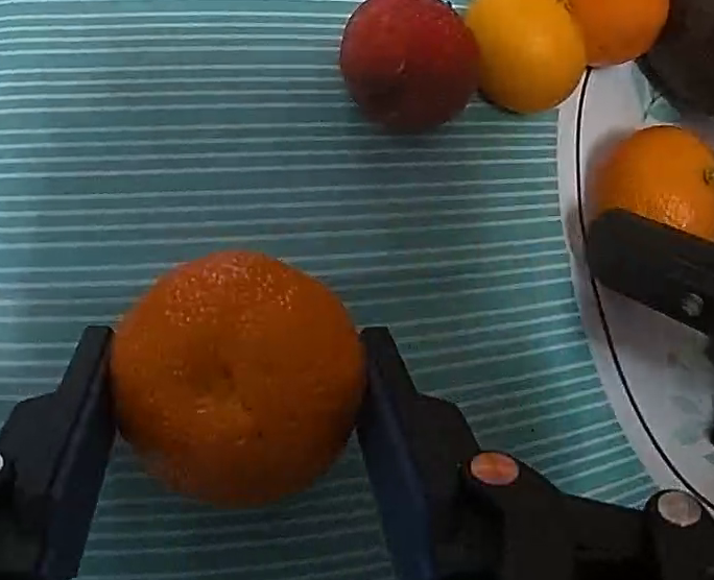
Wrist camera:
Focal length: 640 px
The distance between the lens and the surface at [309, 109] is 15.3 centimeters.
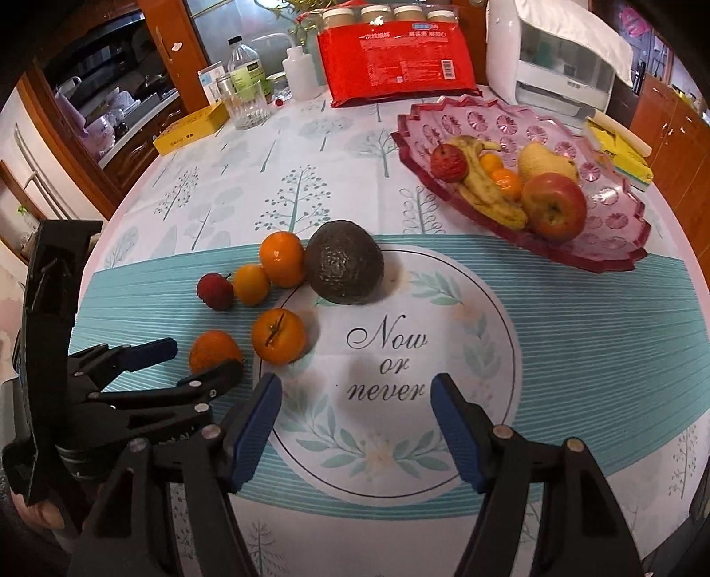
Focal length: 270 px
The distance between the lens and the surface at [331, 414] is 17.6 centimeters.
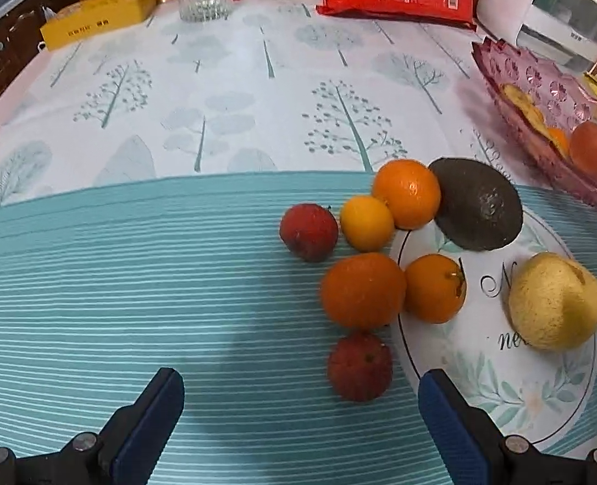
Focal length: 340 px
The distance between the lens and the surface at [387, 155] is 26.0 centimeters.
